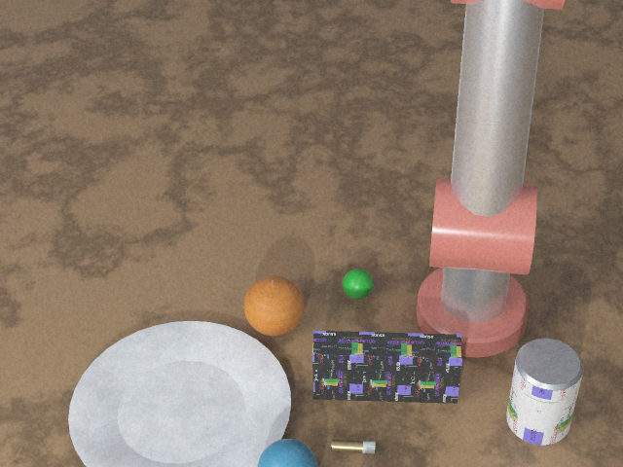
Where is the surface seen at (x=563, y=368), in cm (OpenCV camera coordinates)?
(27.7, 14.8, 120.4)

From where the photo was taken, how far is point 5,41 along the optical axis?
6.194 ft

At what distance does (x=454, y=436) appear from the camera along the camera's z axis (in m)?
1.275

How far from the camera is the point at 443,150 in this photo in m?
1.651

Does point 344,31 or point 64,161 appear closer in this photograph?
point 64,161

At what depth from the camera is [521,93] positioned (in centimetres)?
117.8

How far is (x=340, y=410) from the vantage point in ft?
4.283

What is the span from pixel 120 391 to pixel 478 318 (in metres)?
0.446

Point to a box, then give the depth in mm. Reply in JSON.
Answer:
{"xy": [386, 367], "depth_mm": 1268}

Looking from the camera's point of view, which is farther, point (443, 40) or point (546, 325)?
point (443, 40)

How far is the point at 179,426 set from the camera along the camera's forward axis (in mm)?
1288

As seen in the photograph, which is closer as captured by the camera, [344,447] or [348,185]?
[344,447]

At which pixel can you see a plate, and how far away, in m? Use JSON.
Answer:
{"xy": [180, 400], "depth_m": 1.316}

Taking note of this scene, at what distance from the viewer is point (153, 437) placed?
1277 mm

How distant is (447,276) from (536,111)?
0.489m

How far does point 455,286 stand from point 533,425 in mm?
194

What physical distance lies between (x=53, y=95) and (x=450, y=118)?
25.14 inches

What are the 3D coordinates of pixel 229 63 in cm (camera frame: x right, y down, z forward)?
(-13.7, -28.3, 182.6)

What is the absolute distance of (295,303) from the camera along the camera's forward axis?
135.5 cm
